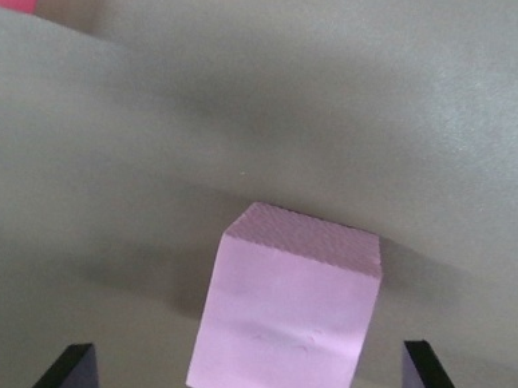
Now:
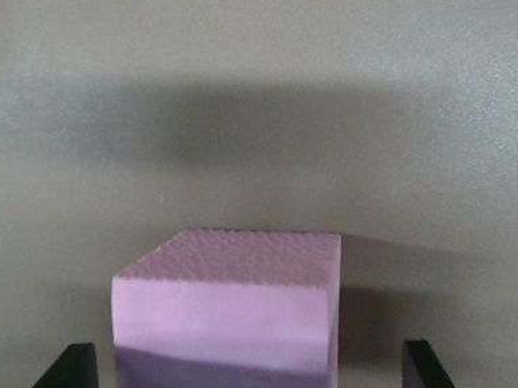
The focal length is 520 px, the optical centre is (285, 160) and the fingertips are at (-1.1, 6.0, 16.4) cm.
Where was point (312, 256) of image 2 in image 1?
[362, 249]
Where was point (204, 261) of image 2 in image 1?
[283, 235]
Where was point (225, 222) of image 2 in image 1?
[288, 203]
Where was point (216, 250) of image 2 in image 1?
[288, 227]
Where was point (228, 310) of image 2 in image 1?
[303, 277]
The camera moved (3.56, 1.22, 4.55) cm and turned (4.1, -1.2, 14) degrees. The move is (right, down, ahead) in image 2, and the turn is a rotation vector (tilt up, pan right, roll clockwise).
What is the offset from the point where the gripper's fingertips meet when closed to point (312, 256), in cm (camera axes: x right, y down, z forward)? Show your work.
Match in image 1: (362, 249)
Lens distortion: small
Without the rotation = (362, 249) rotated by (-4.1, 1.2, -14) degrees = (398, 265)
Disparity in x = 398 - 312 = 86 px
Pixels from centre = 398 - 285 = 113 px
Depth = (focal length × move right - pixels from centre × move ahead) / disparity = (520 × 3.56 - 113 × 4.55) / 86 = (1851.2 - 514.15) / 86 = 1337.05 / 86 = 15.5 cm
Right of the camera = (x - centre x) × depth / focal length = (312 - 285) × 15.5 / 520 = 0.8 cm
Down from the camera = (y - centre y) × depth / focal length = (256 - 160) × 15.5 / 520 = 2.9 cm
Offset = (right, down, depth) - fingertips = (0.8, 2.9, 15.5) - (-1.1, 6.0, 16.4) = (1.9, -3.1, -0.9) cm
Is that point where the fingertips would close? no
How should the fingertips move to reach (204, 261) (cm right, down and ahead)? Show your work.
Match in image 1: (283, 235)
Lens distortion: small
Without the rotation = (283, 235) rotated by (-4.1, 1.2, -14) degrees = (317, 270)
Disparity in x = 317 - 204 = 113 px
Pixels from centre = 317 - 285 = 32 px
Depth = (focal length × move right - pixels from centre × move ahead) / disparity = (520 × 3.56 - 32 × 4.55) / 113 = (1851.2 - 145.6) / 113 = 1705.6 / 113 = 15.1 cm
Right of the camera = (x - centre x) × depth / focal length = (204 - 285) × 15.1 / 520 = -2.4 cm
Down from the camera = (y - centre y) × depth / focal length = (261 - 160) × 15.1 / 520 = 2.9 cm
Offset = (right, down, depth) - fingertips = (-2.4, 2.9, 15.1) - (-1.1, 6.0, 16.4) = (-1.3, -3.1, -1.3) cm
Is that point where the fingertips would close? no
